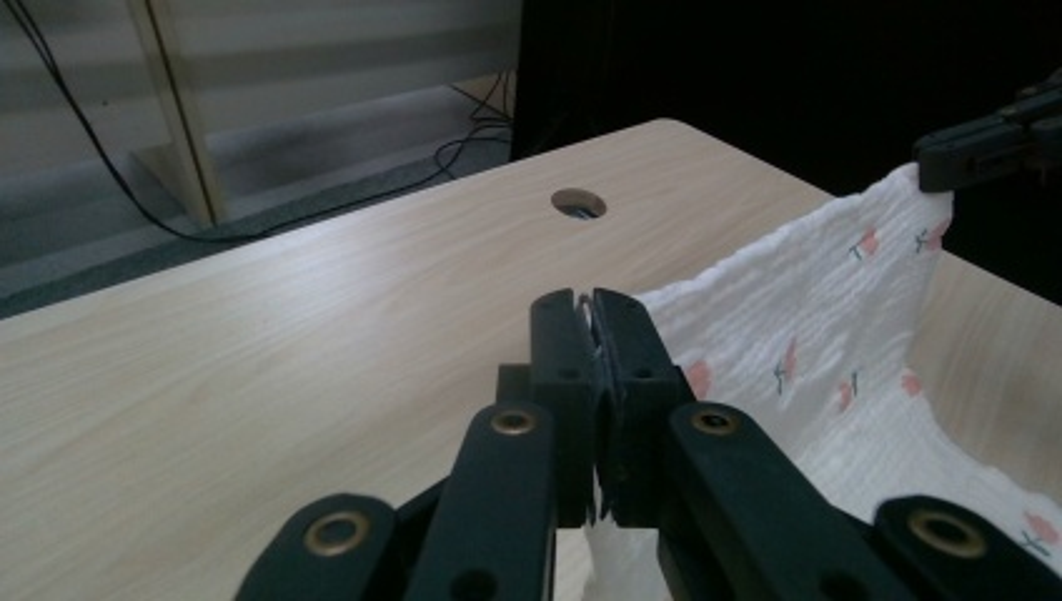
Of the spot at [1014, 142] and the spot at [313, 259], the spot at [1014, 142] is higher.
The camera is 10 in above the table.
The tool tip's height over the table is 7 in.
